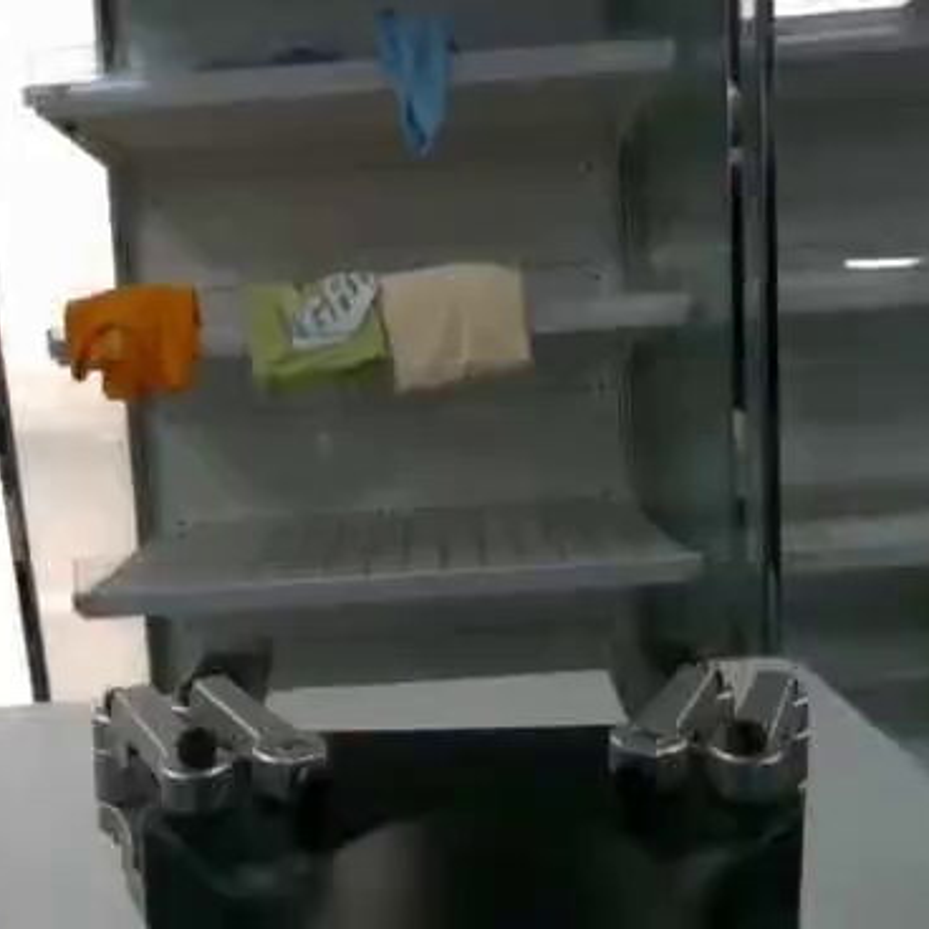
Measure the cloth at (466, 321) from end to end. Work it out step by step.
Physical size ≈ 18.6 cm
Endpoints: (388, 335), (523, 312)
Apparent size = √((523 - 388)² + (335 - 312)²) = 137 px
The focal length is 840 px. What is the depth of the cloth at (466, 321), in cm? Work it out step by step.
Depth = focal length · physical size / apparent size = 840 · 18.6 / 137 = 114.0 cm
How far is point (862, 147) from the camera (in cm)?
146.3
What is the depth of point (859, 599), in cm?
151.2
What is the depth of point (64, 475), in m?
1.79
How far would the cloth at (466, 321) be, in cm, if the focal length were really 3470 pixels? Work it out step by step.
Depth = focal length · physical size / apparent size = 3470 · 18.6 / 137 = 471.1 cm
